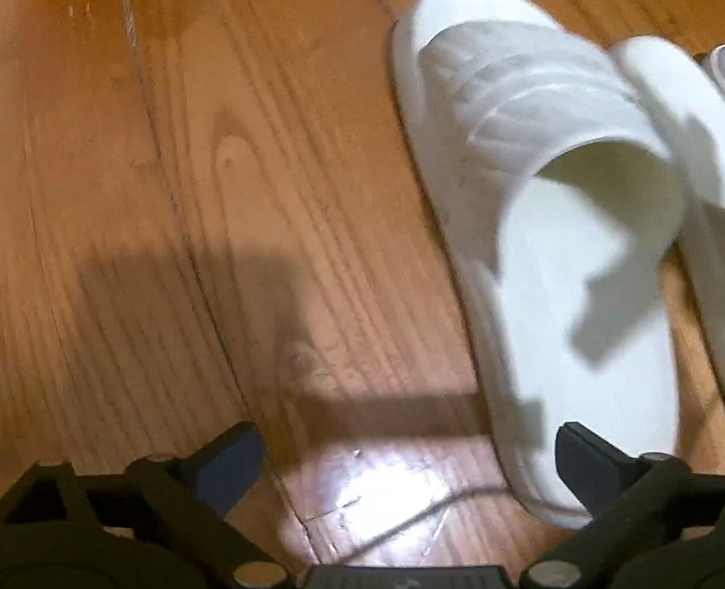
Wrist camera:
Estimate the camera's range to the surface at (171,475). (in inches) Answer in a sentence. I'd estimate 3.8 in.
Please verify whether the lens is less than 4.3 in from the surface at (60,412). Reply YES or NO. NO
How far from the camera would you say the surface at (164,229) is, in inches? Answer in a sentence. The surface at (164,229) sits about 8.4 in away.
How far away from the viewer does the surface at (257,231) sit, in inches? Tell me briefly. Roughly 8.5 in.
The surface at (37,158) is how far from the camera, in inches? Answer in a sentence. I'd estimate 8.4 in.
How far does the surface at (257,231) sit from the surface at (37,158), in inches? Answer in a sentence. The distance is about 5.1 in.
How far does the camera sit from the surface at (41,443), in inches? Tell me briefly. Roughly 7.3 in.
